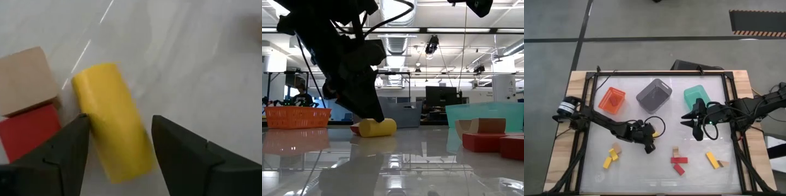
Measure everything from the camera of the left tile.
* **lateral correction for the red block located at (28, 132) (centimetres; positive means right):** -4.5
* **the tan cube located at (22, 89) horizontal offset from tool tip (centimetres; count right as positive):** -4.9
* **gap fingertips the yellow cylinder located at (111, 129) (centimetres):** 0.9
